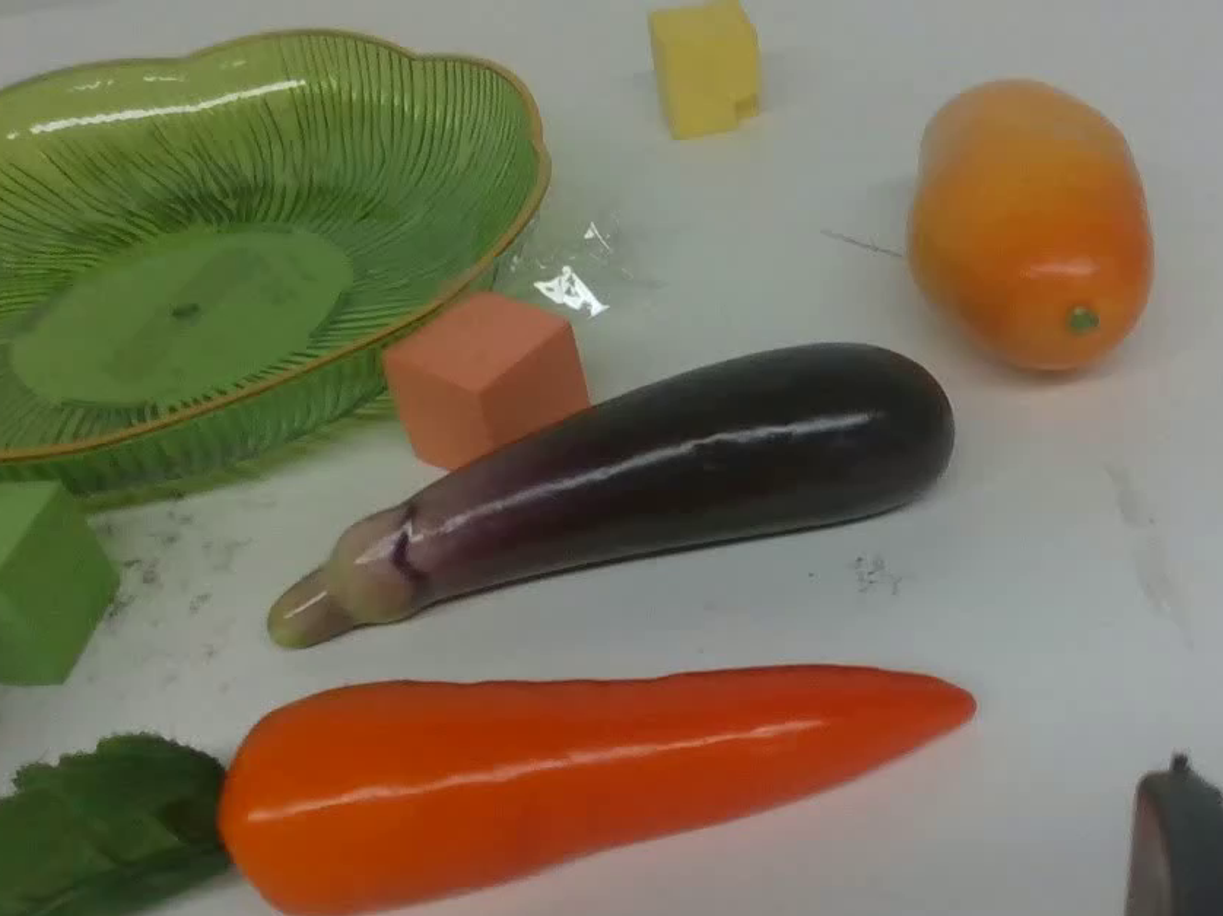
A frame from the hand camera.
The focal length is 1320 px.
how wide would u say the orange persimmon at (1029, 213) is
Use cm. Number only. 6.6
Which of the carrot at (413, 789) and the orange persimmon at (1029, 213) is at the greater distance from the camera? orange persimmon
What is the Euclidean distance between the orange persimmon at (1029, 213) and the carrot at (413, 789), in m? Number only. 0.205
